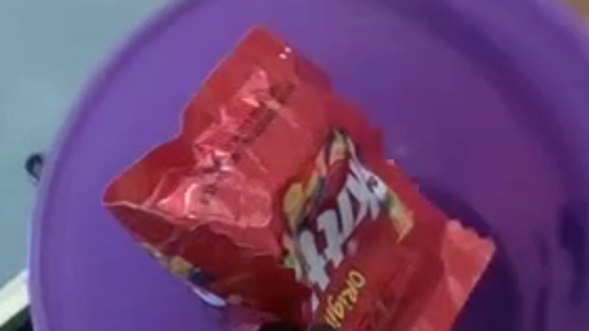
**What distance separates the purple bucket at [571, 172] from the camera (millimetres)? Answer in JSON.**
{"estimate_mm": 181}

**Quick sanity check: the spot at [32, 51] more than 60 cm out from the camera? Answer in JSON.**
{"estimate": true}

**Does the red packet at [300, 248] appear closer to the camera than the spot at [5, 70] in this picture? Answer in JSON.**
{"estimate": true}

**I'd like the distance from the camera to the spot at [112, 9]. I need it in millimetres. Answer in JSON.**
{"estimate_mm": 1491}

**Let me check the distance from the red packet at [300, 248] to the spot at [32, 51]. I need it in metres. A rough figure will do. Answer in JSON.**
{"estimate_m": 1.53}

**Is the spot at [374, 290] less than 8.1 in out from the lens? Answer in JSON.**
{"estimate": true}

